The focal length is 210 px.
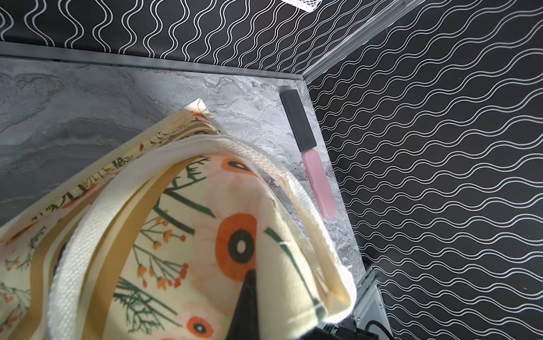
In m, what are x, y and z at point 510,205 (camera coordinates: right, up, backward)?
(0.577, -0.080, -0.524)

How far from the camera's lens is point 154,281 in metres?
0.111

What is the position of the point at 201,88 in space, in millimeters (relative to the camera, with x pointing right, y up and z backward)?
(-171, 186, -502)

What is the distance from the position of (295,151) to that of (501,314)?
2.225ft

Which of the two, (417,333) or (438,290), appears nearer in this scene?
(438,290)

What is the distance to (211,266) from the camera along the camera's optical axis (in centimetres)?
11.0

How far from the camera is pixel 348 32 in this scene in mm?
672

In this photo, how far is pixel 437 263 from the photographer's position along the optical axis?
2.146ft

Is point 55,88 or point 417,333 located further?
point 417,333

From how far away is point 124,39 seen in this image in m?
0.396

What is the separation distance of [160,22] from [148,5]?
3.9 cm

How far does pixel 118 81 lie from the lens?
0.388 m

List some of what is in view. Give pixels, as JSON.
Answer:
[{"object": "cream handle", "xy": [81, 245]}]

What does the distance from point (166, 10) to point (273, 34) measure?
10.66 inches

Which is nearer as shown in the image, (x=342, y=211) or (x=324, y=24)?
(x=324, y=24)

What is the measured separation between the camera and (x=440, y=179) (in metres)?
0.613

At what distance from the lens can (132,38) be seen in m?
0.400

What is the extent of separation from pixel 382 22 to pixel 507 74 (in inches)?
12.94
